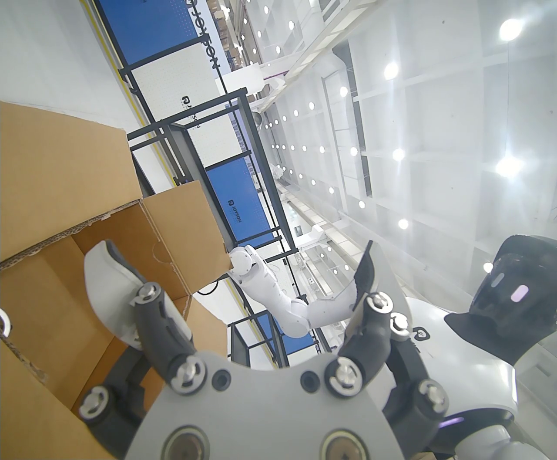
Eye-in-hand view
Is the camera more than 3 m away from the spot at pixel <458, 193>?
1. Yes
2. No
1
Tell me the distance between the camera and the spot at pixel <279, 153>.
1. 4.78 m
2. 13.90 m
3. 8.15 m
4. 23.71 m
3
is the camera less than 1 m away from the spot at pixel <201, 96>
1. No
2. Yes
1
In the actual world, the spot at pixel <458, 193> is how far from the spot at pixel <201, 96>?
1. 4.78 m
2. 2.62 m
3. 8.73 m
1
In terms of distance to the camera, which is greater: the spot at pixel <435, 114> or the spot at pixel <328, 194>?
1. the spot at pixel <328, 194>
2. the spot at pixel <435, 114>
1
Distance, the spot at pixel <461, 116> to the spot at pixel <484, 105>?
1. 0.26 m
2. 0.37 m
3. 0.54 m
2
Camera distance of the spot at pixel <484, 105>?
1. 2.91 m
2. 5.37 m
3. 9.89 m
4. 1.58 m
1
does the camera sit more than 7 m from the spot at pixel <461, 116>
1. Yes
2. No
2
